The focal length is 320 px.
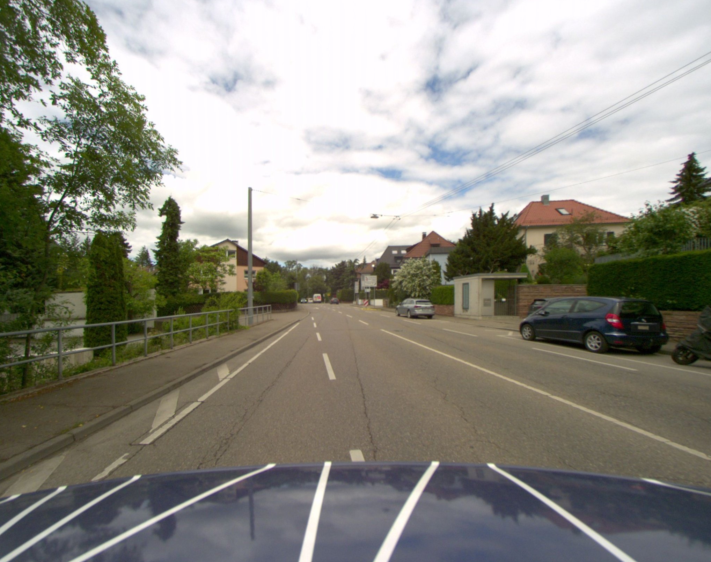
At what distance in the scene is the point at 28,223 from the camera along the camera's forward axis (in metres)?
5.23

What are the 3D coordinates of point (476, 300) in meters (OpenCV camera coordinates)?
(7.90, 1.35, 21.90)

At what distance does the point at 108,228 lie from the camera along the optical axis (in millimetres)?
5930

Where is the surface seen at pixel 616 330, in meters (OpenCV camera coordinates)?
(6.76, 1.33, 8.87)

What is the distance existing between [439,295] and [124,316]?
72.2 ft

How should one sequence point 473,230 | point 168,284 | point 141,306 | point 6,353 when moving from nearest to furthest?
1. point 6,353
2. point 141,306
3. point 168,284
4. point 473,230

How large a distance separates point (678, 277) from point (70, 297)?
97.5 feet

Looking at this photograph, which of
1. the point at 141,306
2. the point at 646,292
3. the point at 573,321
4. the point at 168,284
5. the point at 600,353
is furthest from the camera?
the point at 168,284

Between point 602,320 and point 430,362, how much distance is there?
5.01 m

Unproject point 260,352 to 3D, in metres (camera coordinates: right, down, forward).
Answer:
(-3.11, 2.34, 9.96)

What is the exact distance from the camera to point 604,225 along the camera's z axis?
3268cm

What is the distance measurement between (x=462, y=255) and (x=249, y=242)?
839 inches

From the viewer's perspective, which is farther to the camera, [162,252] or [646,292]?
[162,252]

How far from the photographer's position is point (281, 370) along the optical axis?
746 centimetres

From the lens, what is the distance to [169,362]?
8.00m

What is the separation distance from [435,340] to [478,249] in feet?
65.3

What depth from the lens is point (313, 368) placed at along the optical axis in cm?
760

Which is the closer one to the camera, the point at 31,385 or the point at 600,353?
the point at 31,385

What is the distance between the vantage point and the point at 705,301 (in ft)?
33.4

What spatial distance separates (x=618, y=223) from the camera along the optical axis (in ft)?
106

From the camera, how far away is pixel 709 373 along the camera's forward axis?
7.66m

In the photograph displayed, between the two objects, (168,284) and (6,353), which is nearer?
(6,353)

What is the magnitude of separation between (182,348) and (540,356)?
1102cm
